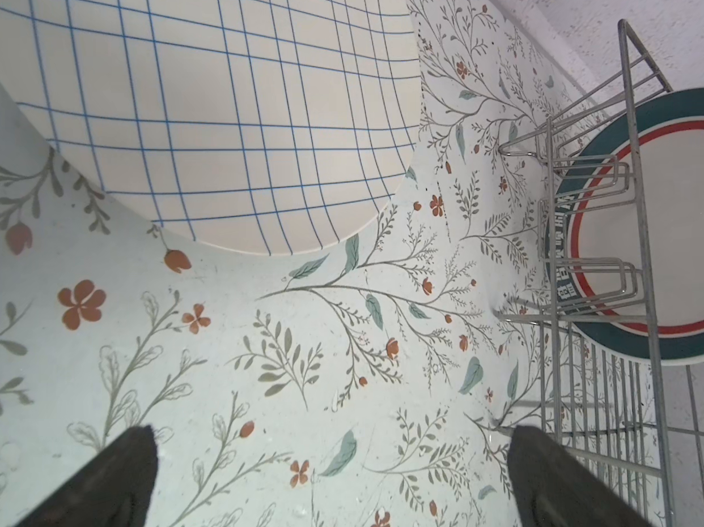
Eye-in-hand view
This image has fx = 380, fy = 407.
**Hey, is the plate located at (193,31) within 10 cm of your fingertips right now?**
no

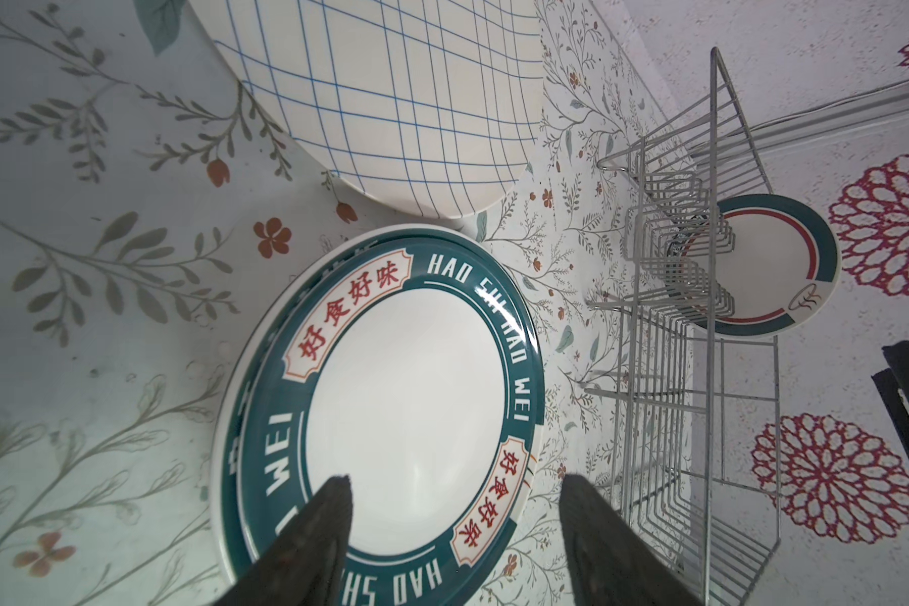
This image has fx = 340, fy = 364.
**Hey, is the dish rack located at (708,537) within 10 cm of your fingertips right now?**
no

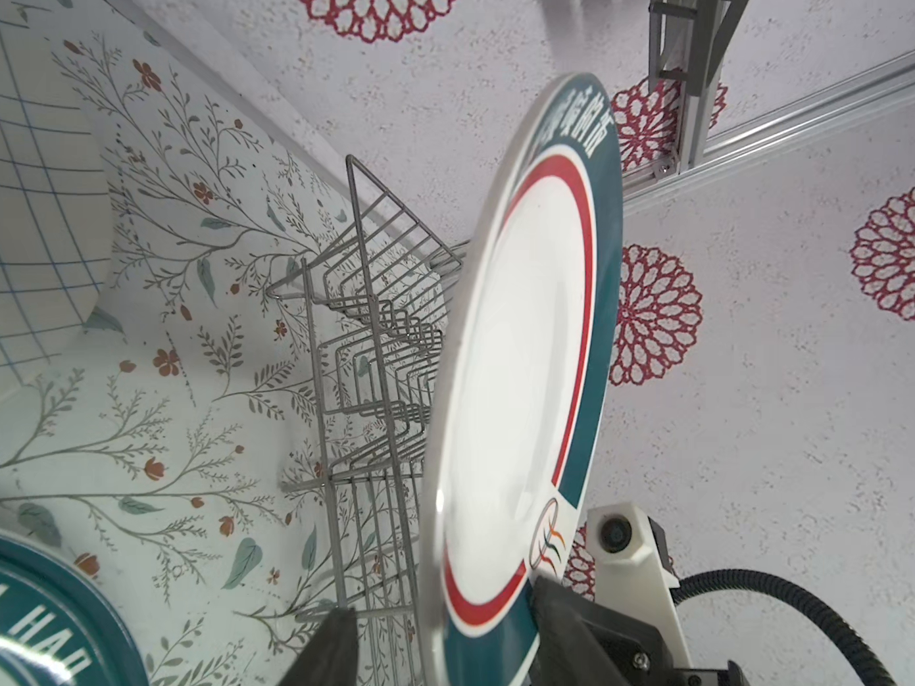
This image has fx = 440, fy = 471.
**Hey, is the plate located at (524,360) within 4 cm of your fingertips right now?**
no

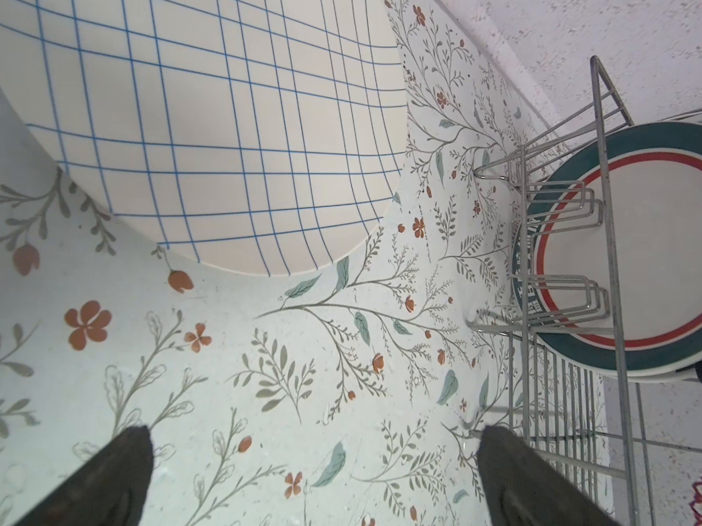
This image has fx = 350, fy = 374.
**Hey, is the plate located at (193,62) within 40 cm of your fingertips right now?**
yes

